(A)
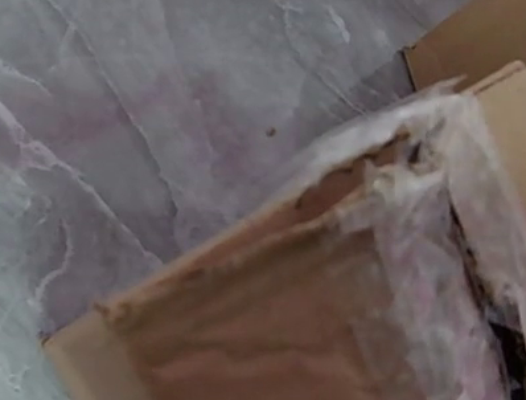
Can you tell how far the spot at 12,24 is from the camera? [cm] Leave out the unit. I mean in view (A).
24.3
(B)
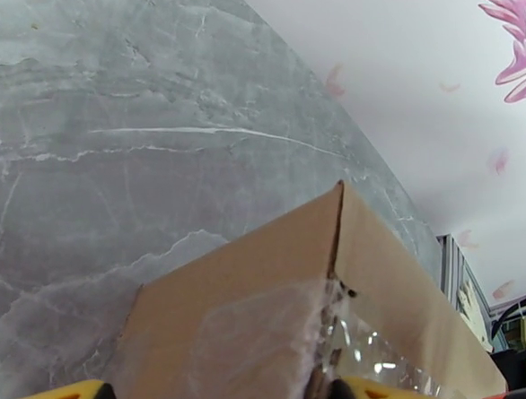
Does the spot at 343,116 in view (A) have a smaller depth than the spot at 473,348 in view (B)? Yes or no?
no
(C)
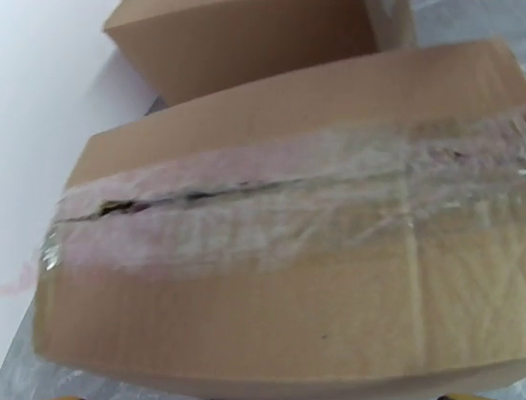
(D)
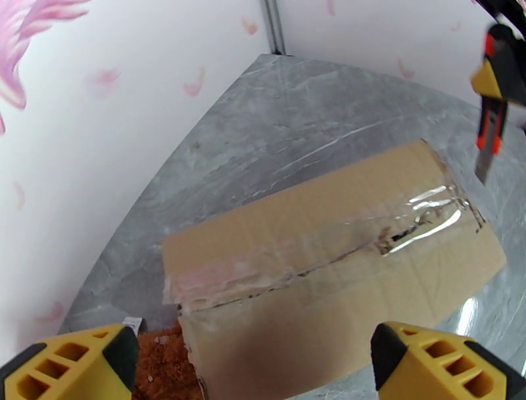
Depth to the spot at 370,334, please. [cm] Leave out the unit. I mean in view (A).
9.1
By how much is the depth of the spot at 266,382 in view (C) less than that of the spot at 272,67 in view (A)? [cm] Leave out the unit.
17.8
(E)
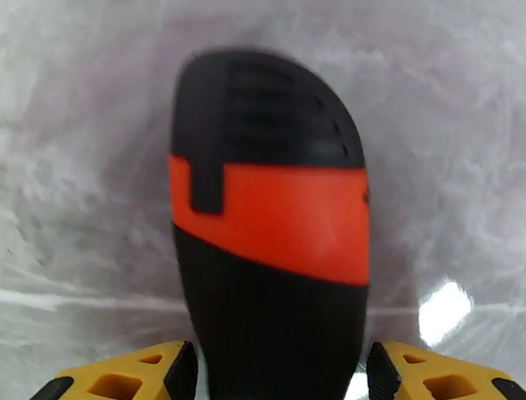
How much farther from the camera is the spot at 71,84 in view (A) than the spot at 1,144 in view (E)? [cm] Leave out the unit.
15.8
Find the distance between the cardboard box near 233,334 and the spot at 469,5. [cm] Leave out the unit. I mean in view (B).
56.9
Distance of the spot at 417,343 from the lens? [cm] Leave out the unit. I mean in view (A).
9.4
